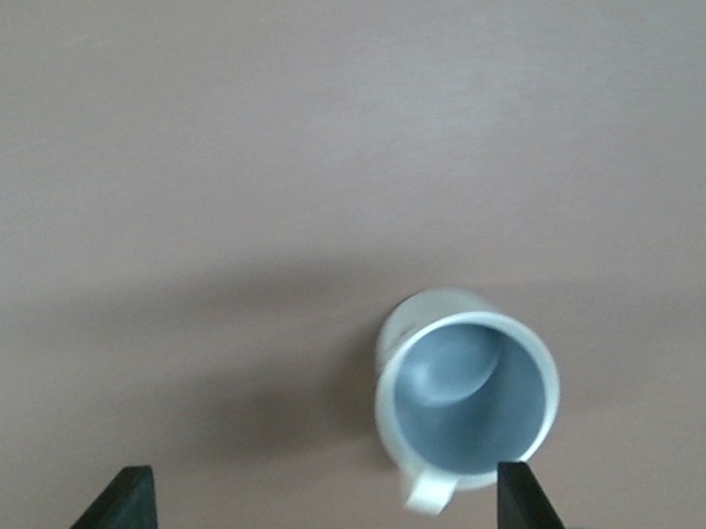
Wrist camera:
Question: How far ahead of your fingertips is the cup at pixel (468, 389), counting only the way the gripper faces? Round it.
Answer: 19 centimetres

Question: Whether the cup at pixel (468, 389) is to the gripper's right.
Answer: yes

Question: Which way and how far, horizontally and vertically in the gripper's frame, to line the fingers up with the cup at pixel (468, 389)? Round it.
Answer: 8 centimetres to the right, 4 centimetres down

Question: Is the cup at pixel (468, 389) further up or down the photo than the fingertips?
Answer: up

